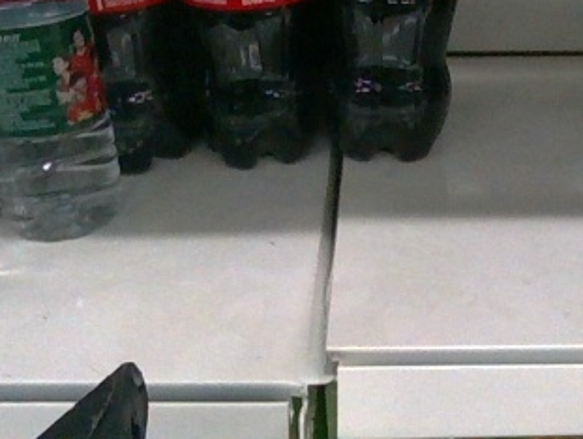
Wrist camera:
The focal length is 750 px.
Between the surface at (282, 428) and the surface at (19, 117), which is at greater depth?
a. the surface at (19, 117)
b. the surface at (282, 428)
a.
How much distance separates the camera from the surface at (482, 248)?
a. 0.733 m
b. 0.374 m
b.
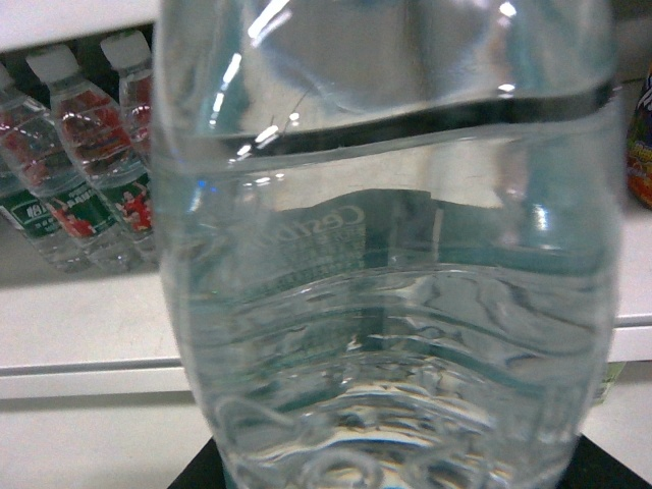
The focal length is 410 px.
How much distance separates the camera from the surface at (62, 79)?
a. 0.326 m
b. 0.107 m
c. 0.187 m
a.
